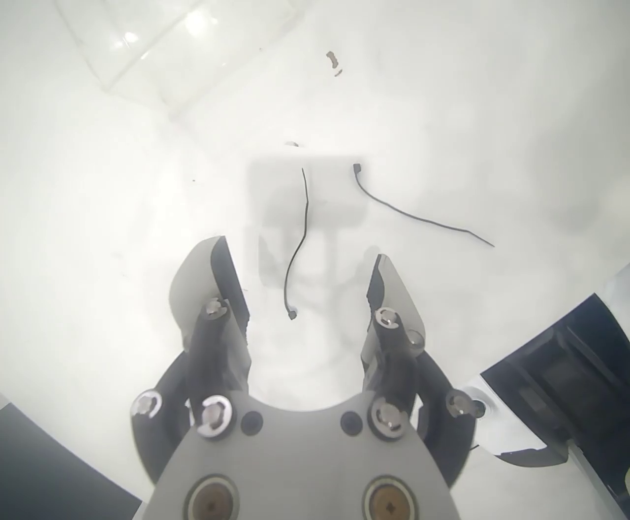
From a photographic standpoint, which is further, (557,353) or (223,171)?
(557,353)

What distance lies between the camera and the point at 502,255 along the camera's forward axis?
13.8cm

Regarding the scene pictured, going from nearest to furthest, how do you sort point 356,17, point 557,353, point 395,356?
point 395,356 → point 356,17 → point 557,353

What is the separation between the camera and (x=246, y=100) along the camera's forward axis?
0.418 feet

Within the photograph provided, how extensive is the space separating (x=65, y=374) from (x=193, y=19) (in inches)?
12.51

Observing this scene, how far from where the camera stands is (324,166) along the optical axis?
0.13 meters

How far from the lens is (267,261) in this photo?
156mm

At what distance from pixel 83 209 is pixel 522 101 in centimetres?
27.7

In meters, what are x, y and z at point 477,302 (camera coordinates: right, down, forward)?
(0.110, 0.027, 0.148)

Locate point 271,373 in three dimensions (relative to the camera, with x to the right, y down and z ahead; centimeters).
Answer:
(-2.7, 9.0, 18.3)

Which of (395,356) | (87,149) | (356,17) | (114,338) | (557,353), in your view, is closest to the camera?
(395,356)

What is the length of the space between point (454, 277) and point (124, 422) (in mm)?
329

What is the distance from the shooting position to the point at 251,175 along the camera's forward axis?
140 mm

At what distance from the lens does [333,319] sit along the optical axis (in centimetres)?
16.3

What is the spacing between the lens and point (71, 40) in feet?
0.40

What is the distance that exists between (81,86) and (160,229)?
0.325ft

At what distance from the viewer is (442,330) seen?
156 millimetres

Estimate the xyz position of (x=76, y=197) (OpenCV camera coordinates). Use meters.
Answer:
(-0.161, -0.044, 0.155)

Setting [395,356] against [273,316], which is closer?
[395,356]

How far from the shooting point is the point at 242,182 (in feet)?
0.46

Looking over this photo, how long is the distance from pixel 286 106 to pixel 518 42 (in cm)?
12.4

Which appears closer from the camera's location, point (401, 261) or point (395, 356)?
point (395, 356)

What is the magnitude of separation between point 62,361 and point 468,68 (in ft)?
1.26
